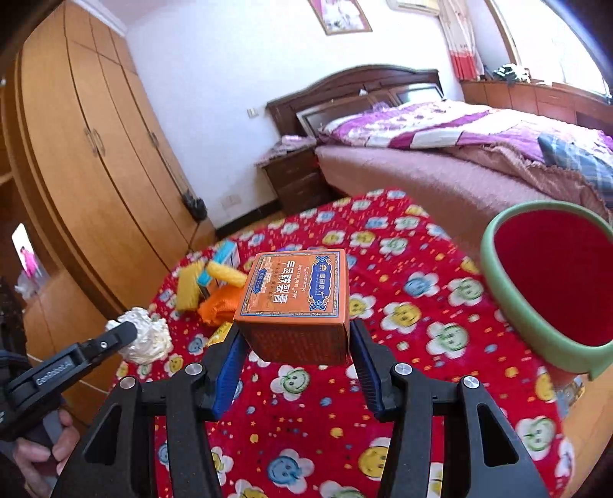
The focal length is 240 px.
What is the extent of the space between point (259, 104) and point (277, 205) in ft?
3.21

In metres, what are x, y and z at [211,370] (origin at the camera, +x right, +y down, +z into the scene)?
(-0.033, 0.040, 0.077)

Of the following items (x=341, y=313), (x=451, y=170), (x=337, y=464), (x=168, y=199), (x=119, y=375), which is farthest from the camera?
(x=168, y=199)

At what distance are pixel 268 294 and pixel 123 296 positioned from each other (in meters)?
0.75

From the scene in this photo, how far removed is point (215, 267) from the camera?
0.922ft

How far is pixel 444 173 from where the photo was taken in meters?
0.67

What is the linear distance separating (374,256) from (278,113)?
6.481 feet

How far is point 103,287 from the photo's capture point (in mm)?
529

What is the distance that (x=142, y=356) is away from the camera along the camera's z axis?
0.532ft

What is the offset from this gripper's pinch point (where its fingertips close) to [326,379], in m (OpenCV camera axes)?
(0.021, 0.067, 0.061)

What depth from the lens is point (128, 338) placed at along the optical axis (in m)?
0.15

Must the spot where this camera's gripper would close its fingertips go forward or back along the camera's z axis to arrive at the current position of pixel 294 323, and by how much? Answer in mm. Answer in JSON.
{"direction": "back", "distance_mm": 36}

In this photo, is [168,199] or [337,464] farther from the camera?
[168,199]

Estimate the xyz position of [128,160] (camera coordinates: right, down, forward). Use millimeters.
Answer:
(-882, -518, 887)

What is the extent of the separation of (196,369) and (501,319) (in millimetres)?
229

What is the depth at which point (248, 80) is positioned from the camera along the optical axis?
1574mm

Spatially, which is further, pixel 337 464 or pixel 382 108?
pixel 382 108

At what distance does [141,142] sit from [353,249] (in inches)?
58.76

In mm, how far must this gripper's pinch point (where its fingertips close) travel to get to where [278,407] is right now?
110

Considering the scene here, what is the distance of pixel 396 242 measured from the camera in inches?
11.93

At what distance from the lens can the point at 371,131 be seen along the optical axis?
1.35m

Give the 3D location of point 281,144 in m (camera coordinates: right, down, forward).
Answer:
(-0.164, -0.966, 1.775)

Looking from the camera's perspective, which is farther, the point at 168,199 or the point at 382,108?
the point at 382,108

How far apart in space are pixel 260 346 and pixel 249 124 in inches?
83.15

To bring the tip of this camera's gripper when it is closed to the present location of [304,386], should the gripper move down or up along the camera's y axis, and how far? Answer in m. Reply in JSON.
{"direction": "down", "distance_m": 0.075}

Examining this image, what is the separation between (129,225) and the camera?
0.77 m

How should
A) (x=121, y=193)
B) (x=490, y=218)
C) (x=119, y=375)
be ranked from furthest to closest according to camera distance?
1. (x=121, y=193)
2. (x=490, y=218)
3. (x=119, y=375)
